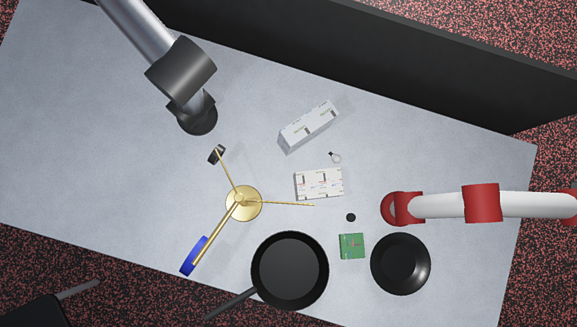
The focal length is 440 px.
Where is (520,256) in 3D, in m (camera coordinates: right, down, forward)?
(1.157, 0.462, 2.184)

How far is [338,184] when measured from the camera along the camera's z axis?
1.32 metres

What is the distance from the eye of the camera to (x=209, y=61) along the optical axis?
85.0cm

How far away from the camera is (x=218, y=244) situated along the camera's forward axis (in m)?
1.36

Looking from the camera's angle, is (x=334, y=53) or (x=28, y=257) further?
(x=28, y=257)

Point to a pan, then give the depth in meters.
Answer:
(284, 273), 1.361 meters

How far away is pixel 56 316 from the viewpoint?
1575 millimetres

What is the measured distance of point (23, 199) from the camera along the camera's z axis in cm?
134.1

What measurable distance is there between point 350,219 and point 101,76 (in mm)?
914

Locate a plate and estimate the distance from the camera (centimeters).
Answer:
(400,263), 138.8 centimeters

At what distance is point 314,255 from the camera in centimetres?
137.4

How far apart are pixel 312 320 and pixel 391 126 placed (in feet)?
3.59

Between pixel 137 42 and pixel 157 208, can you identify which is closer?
pixel 137 42

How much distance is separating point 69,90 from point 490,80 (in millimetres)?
1296

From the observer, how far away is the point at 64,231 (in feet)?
4.39

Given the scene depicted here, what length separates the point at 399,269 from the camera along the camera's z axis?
138.6 cm

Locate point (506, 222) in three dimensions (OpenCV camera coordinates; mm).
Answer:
(712, 192, 1432)

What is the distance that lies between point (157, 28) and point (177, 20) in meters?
0.77

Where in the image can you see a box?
[307, 127]

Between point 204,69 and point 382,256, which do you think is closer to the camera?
point 204,69
